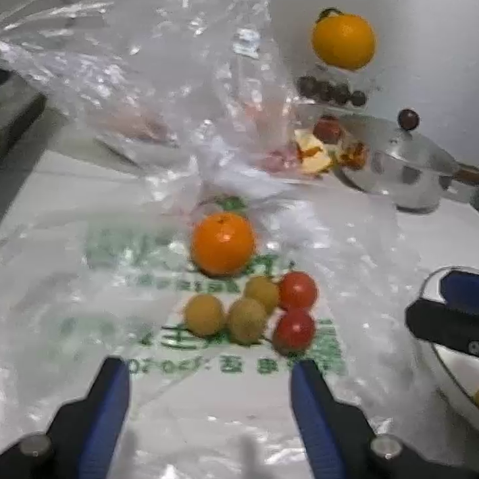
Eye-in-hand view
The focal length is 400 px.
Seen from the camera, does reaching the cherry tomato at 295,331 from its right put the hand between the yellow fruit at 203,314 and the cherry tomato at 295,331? No
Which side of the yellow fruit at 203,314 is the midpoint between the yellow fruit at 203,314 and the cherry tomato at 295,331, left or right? Right
